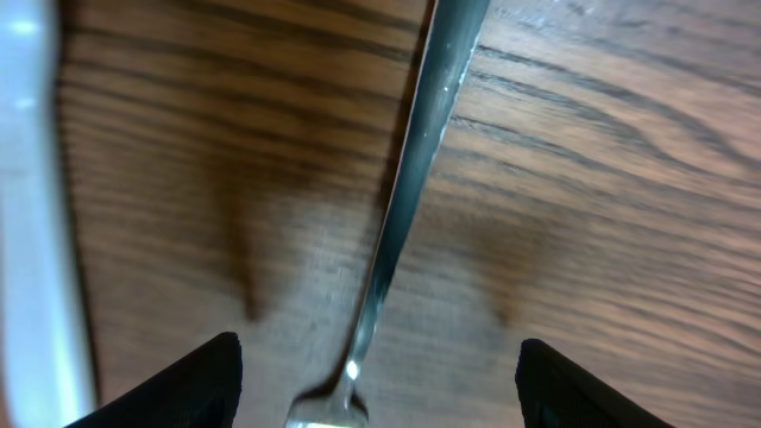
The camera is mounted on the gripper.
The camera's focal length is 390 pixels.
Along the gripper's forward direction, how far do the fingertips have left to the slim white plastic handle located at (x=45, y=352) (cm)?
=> 0.9cm
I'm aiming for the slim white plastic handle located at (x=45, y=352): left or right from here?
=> Left
